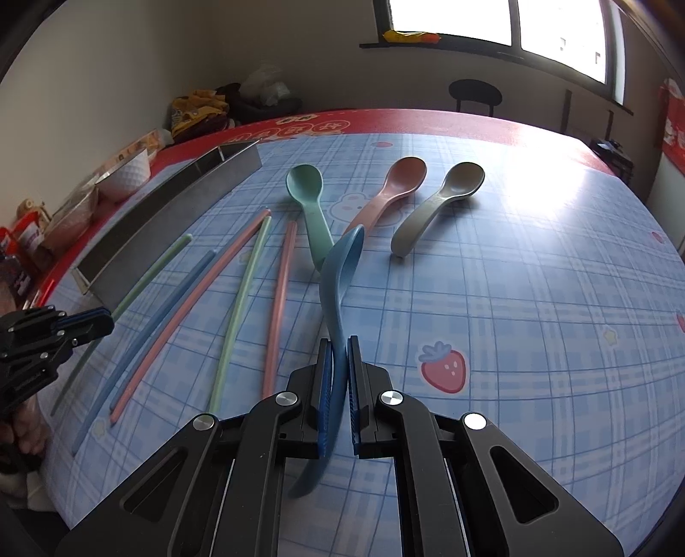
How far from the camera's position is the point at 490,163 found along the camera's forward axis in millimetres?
270

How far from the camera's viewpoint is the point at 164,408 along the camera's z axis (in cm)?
12.6

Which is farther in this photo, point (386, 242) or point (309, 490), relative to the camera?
point (386, 242)

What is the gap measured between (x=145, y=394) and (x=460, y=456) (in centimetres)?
18.2

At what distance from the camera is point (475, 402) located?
10.9 cm

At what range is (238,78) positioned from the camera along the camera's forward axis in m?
1.010

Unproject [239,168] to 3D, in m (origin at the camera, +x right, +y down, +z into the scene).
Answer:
(-0.125, -0.148, 0.297)

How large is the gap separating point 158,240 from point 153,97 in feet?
3.382

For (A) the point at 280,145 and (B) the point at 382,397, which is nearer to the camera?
(B) the point at 382,397

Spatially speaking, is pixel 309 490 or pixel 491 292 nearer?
pixel 309 490

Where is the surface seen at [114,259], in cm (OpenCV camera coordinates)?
(-20.4, -2.3, 17.8)

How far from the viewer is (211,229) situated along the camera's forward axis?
245 millimetres

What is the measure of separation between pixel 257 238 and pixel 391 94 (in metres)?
1.193

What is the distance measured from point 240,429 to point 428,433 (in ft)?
0.187

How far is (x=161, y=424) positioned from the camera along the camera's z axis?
0.118 m

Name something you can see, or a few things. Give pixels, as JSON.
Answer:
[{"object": "blue plastic spoon", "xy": [338, 279]}]

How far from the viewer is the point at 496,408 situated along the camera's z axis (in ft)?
0.342

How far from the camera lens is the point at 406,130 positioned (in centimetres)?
37.1
